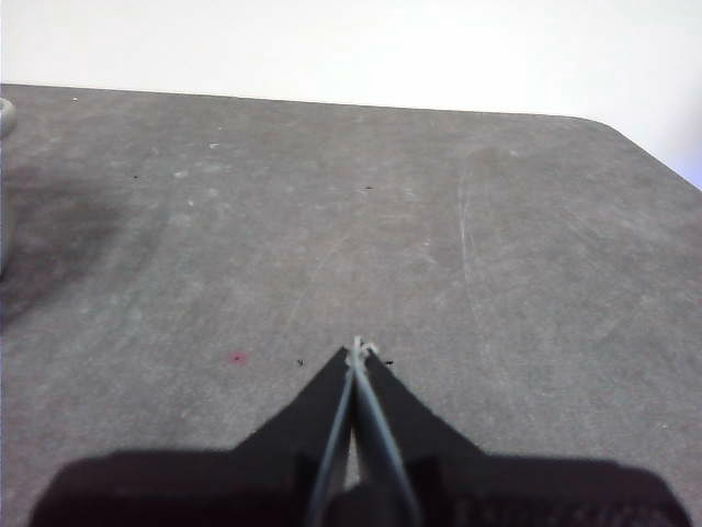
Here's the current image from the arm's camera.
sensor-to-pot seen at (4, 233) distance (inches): 12.1
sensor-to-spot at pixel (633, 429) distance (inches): 10.5
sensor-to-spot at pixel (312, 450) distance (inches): 3.1
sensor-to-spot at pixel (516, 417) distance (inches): 10.6
